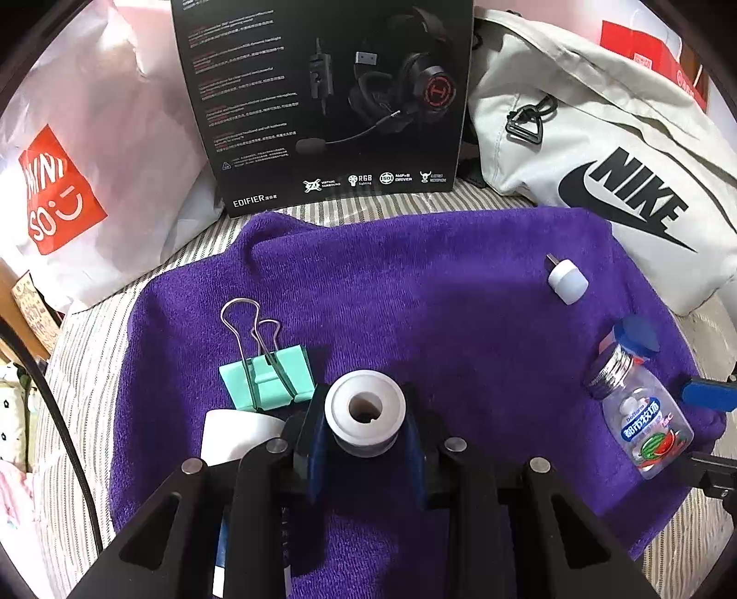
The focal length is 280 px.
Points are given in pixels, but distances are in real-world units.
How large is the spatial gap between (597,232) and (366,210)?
188mm

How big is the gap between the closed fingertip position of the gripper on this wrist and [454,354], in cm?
5.0

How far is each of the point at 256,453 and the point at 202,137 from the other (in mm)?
217

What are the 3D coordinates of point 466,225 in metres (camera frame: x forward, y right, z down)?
(0.155, 0.061, -0.057)

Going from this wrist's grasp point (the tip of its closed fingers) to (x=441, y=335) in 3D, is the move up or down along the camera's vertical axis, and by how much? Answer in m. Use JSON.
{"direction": "up", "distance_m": 0.026}

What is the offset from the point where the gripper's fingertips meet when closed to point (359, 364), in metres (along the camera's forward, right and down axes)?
(0.007, -0.002, -0.013)

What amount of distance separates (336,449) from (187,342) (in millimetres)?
101

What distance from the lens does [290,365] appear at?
0.395 ft

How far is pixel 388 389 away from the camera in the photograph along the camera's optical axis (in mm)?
100

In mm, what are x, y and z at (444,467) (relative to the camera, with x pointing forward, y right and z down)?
(72, 23, 43)

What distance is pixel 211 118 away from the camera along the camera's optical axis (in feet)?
0.477

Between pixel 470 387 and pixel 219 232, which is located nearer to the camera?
pixel 470 387

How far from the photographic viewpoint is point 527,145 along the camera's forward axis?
17.3 cm

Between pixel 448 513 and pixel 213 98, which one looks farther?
pixel 213 98

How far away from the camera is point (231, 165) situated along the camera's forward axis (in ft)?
0.603

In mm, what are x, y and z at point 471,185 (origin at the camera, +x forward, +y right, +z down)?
(250, 109, -137)

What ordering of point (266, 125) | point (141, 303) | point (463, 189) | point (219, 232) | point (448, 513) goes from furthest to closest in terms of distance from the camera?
1. point (463, 189)
2. point (219, 232)
3. point (266, 125)
4. point (141, 303)
5. point (448, 513)

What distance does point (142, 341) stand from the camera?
0.389 ft

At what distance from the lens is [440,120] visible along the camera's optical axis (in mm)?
178

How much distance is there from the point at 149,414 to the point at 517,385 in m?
0.186

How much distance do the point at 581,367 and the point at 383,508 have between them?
5.21 inches

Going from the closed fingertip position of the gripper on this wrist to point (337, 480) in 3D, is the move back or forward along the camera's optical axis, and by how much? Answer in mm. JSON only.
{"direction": "back", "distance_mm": 23}

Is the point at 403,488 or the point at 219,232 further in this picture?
the point at 219,232

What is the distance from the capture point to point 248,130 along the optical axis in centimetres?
16.3

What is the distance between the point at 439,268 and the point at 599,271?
0.426 feet

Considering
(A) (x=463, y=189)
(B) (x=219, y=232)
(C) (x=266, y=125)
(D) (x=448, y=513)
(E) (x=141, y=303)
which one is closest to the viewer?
(D) (x=448, y=513)

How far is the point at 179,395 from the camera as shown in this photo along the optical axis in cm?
12.4
